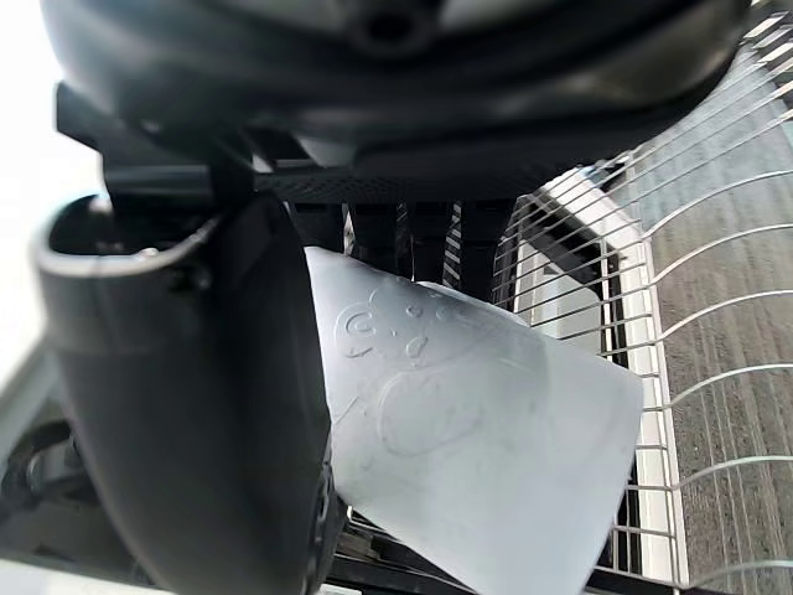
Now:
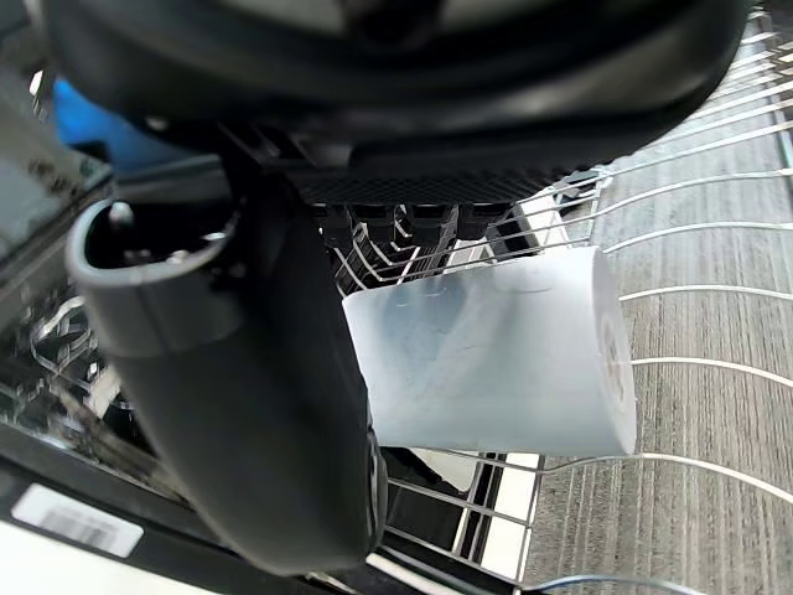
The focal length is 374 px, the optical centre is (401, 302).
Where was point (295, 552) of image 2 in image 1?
on the gripper
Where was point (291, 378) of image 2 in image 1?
on the gripper
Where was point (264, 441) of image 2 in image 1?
on the gripper
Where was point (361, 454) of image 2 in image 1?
on the gripper
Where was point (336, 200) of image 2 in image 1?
on the gripper
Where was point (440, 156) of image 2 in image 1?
on the gripper
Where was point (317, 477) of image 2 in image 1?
on the gripper
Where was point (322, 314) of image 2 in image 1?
on the gripper
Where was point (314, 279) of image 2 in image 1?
on the gripper
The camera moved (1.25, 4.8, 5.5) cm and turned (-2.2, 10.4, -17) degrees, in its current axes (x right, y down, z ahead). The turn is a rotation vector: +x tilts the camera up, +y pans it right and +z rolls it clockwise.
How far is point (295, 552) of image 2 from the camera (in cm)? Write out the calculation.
Same point in image 1: it moves with the camera, so can't triangulate
Depth by eye ≈ 7.2 cm
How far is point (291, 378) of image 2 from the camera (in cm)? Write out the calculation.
Same point in image 1: it moves with the camera, so can't triangulate
Depth by eye ≈ 6.0 cm
